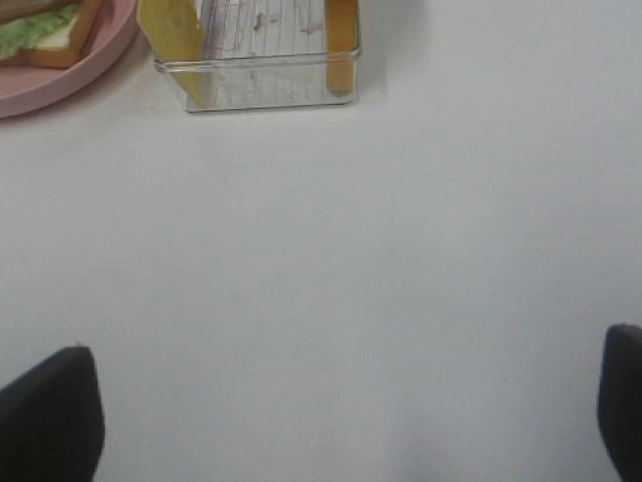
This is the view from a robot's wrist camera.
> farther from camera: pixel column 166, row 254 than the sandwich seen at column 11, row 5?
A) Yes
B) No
B
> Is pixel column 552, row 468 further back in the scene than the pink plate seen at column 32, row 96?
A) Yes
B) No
B
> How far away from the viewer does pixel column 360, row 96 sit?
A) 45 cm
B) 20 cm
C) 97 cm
A
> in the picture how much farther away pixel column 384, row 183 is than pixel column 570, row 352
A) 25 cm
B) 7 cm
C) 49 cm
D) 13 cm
B
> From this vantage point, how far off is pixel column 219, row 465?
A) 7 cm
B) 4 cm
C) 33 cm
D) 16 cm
C
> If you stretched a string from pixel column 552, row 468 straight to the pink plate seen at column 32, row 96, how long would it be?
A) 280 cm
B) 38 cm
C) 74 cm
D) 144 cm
B
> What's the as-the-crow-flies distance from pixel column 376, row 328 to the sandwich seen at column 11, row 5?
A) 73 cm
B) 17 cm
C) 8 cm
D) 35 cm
D
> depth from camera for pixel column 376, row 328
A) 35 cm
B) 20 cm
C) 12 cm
A
